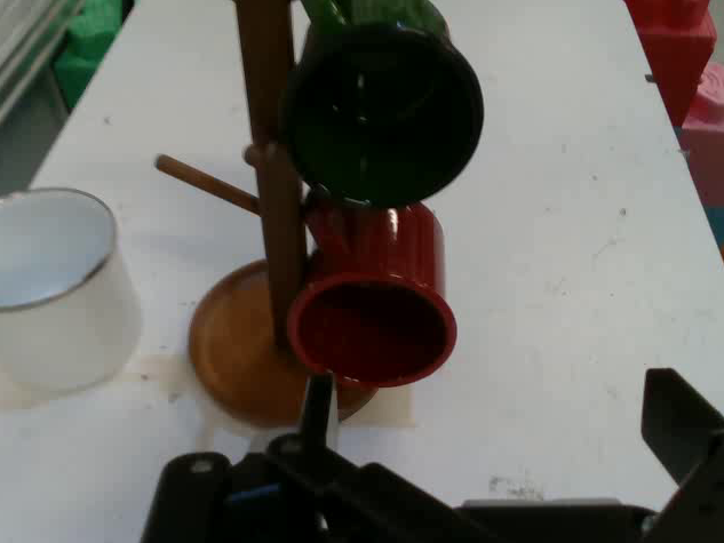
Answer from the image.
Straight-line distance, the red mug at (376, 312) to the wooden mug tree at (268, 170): 15 centimetres.
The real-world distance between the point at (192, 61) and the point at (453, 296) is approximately 42 centimetres.
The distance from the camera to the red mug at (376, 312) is 47 centimetres.
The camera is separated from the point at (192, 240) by 58 centimetres.
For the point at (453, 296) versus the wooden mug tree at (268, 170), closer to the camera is the wooden mug tree at (268, 170).
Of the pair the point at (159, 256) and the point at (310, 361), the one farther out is the point at (159, 256).
